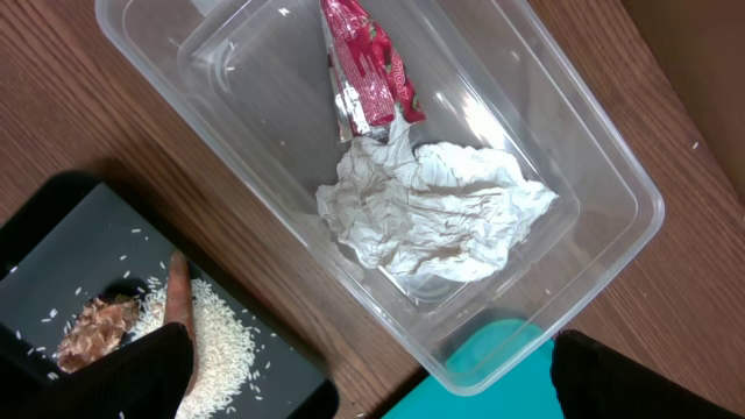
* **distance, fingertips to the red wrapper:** 217 mm
